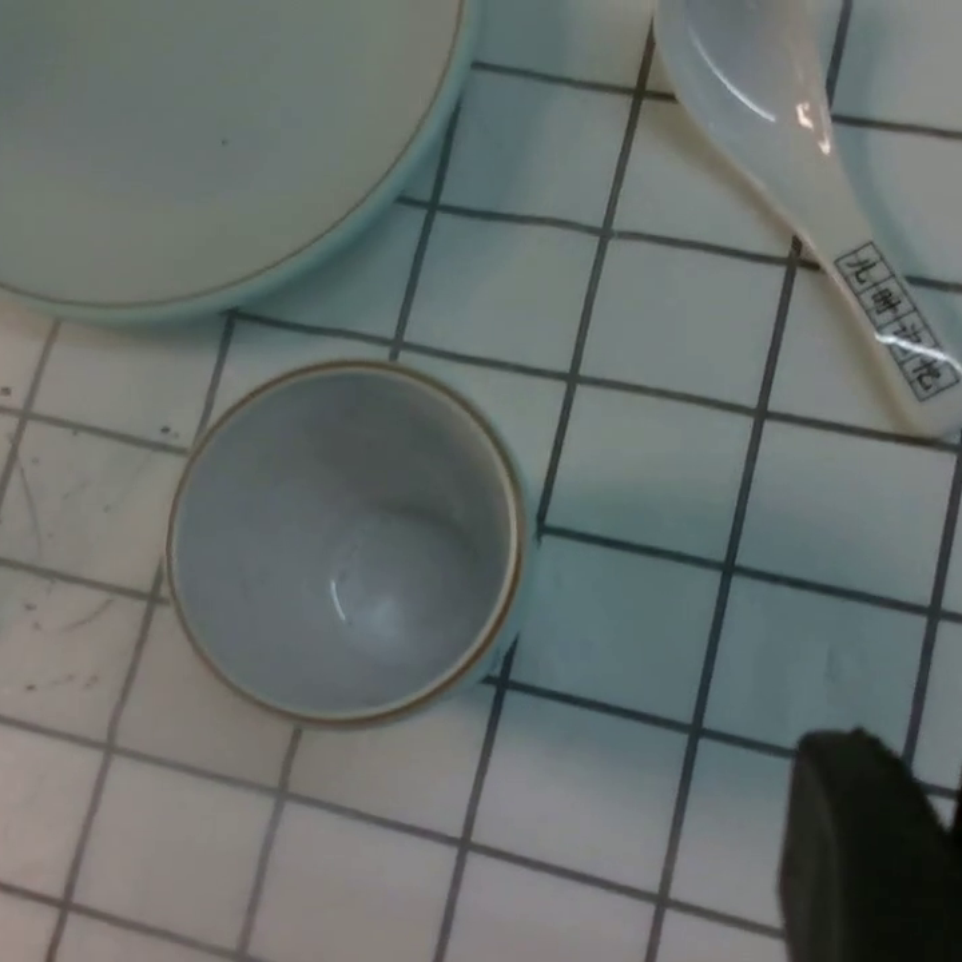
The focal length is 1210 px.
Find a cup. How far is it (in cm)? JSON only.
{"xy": [348, 539], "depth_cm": 31.1}
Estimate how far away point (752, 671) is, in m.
0.292
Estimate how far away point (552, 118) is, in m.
0.327
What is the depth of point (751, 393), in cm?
30.5
